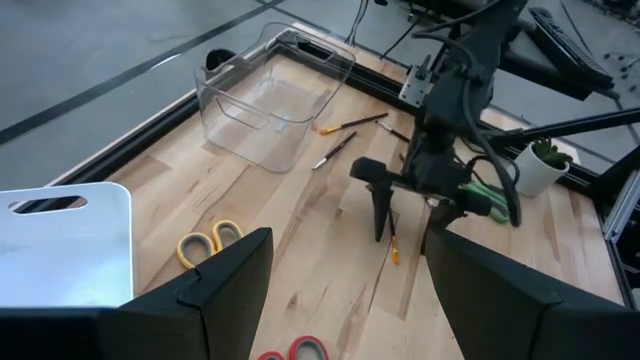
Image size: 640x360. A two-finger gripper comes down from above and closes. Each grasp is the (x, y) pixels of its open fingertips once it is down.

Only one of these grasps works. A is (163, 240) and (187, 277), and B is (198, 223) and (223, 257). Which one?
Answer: B

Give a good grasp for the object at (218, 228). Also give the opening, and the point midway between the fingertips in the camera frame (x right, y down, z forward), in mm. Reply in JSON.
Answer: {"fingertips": [[196, 226], [219, 257]], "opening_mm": 50, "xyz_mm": [-133, 67, 374]}

